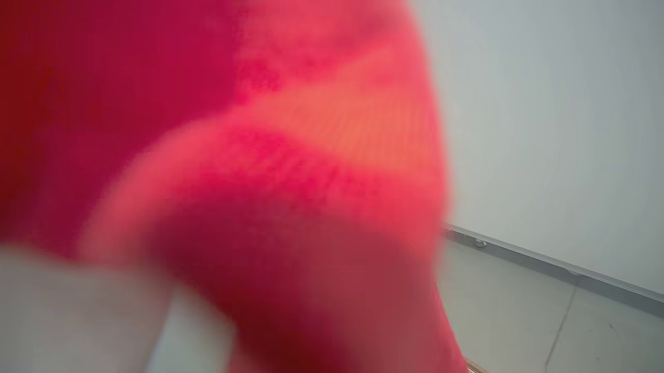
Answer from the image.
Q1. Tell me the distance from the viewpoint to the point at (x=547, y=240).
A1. 24.9 in

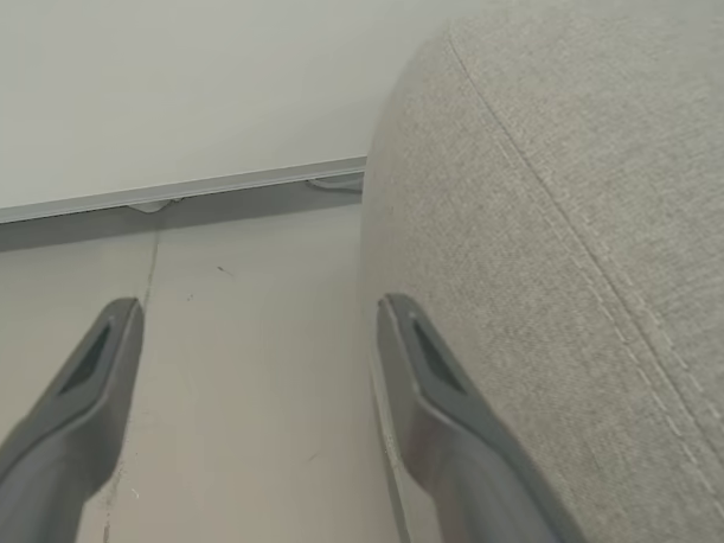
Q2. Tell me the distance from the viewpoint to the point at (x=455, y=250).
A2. 9.0 in

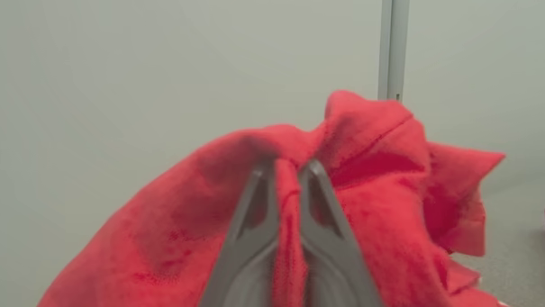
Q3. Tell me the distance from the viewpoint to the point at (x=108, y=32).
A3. 24.9 in

